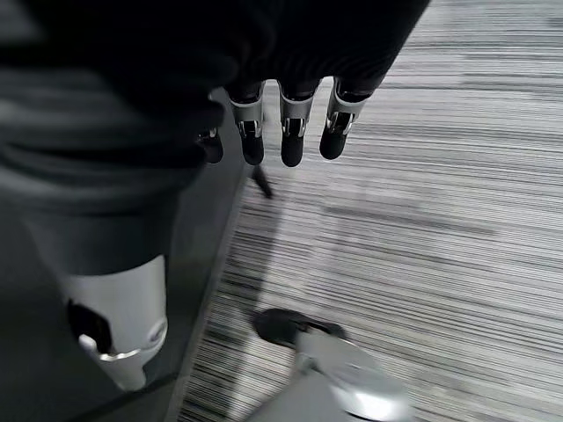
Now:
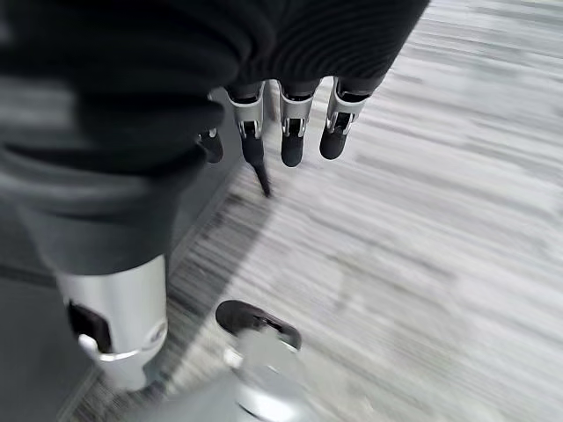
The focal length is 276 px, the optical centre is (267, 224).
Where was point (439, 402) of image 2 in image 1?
[511, 366]
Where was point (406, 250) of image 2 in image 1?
[435, 216]
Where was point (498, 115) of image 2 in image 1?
[491, 42]
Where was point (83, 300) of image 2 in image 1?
on the gripper
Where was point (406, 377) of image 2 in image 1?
[471, 351]
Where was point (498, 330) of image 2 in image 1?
[552, 276]
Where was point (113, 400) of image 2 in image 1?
out of view
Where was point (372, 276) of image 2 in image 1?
[406, 254]
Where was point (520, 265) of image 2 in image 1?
[557, 201]
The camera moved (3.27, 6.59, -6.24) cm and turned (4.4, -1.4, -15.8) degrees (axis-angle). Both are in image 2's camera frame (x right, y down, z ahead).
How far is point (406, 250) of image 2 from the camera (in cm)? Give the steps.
In image 1: (435, 216)
Lens distortion: small
Without the rotation = (435, 216) rotated by (-4.4, 1.4, 15.8) degrees = (438, 285)
Parallax in y = 285 - 250 = 35 px
Pixels from centre = 285 - 224 = 61 px
Depth = (focal length * move down - pixels from centre * move ahead) / parallax = (276 * 6.59 - 61 * (-6.24)) / 35 = (1818.84 - (-380.64)) / 35 = 2199.48 / 35 = 62.8 cm
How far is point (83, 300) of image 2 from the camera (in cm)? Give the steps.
In image 1: it moves with the camera, so can't triangulate
Depth ≈ 6.7 cm
